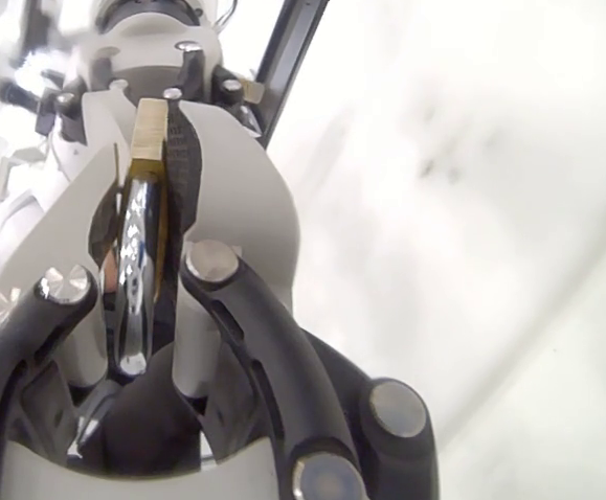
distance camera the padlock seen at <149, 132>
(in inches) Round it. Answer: Depth: 5 inches.
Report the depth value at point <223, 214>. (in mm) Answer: That's 108 millimeters.
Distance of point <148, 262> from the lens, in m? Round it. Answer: It's roughly 0.11 meters from the lens.
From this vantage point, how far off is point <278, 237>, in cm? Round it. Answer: Depth: 11 centimeters.
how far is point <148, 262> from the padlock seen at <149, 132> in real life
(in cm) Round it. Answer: Just about 4 centimeters.
